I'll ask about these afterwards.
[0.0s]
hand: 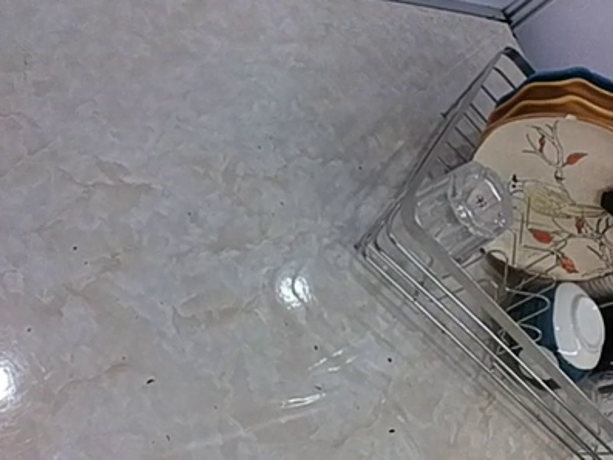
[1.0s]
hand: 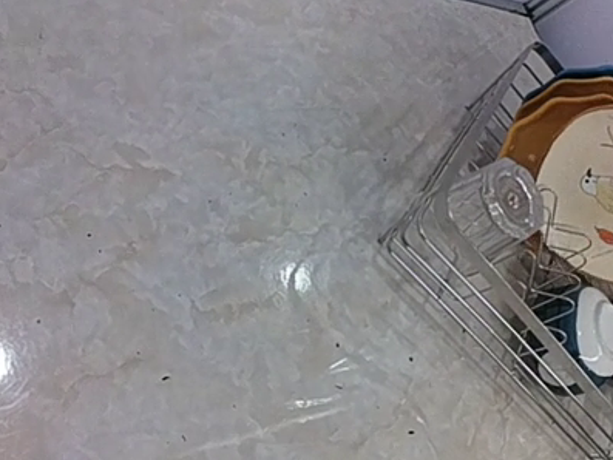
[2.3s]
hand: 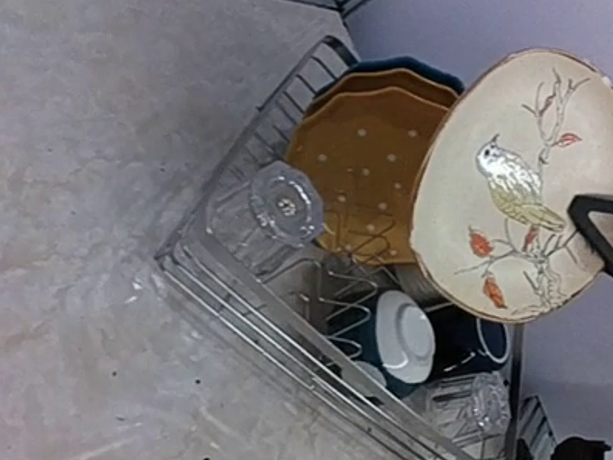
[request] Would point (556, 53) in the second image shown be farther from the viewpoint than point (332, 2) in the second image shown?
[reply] yes
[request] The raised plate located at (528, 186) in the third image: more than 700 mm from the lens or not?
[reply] no
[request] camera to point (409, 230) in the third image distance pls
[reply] 349 mm
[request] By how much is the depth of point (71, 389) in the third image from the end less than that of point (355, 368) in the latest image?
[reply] 60 mm
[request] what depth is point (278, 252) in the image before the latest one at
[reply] 413 mm
